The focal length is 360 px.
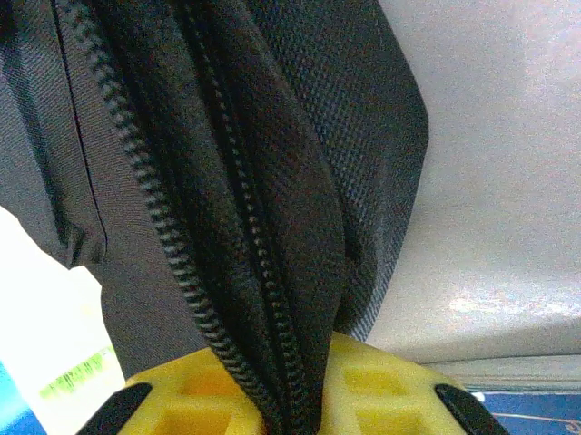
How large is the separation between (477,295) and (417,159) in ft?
0.142

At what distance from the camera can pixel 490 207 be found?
0.087 metres

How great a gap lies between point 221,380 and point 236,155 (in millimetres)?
44

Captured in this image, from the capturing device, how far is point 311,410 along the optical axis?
0.221 ft

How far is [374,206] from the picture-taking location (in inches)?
3.23

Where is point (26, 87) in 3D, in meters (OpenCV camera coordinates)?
(-0.124, -0.062, 0.167)

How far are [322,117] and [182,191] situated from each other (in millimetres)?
32

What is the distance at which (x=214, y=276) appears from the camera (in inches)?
2.45

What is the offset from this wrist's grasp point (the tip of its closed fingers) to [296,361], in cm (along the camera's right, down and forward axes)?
(0.0, -0.7, -2.9)

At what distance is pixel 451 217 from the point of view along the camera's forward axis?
9.5cm

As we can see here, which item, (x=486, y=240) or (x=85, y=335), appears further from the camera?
(x=85, y=335)

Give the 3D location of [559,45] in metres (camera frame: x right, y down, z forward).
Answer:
(0.051, -0.033, 0.067)

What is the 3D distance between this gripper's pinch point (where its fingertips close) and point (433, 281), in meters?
0.047

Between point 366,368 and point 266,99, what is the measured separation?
56 mm

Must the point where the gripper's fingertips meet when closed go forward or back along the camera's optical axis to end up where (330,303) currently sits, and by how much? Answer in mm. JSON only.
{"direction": "back", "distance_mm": 25}

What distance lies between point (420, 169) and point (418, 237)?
0.023 metres

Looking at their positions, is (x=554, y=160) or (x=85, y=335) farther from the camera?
(x=85, y=335)

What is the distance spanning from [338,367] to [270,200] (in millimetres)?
35

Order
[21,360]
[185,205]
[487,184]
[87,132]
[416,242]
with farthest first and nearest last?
[21,360], [87,132], [416,242], [487,184], [185,205]

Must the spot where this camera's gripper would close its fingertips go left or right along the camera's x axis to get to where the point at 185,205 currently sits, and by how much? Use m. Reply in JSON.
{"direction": "left", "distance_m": 0.019}

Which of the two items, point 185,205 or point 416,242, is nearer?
point 185,205

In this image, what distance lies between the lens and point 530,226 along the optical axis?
83 millimetres

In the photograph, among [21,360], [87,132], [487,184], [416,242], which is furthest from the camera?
[21,360]

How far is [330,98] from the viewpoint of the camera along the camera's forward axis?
74mm

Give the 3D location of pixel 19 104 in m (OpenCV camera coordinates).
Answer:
(-0.132, -0.056, 0.173)

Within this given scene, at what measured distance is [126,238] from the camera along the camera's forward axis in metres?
0.184

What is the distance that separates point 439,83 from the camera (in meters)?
0.084
